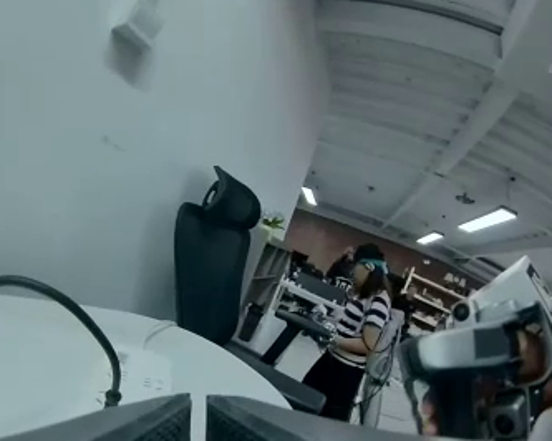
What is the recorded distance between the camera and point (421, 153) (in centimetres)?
288.0

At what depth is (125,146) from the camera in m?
0.526

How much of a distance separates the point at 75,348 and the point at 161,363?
0.415 feet

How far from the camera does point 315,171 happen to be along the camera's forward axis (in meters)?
4.492

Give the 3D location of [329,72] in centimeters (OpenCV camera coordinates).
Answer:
(50.4, -129.5, 217.9)

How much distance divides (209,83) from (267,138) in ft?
1.921

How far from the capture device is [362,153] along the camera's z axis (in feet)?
11.252

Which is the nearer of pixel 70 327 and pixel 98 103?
pixel 70 327

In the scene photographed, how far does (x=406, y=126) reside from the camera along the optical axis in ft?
8.499

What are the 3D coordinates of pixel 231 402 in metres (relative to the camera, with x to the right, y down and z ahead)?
(-0.015, 0.076, 0.087)

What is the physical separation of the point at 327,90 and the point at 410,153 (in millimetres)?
1363

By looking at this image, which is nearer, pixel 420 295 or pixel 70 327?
pixel 70 327

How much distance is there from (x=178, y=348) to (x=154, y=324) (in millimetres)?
90

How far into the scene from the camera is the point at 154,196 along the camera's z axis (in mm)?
671

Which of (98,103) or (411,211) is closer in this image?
(98,103)

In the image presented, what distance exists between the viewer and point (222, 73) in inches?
32.02

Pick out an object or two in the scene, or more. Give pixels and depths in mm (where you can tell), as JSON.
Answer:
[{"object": "cord", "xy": [7, 282]}, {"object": "plug", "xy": [113, 397], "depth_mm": 126}]

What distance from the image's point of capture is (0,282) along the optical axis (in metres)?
0.083
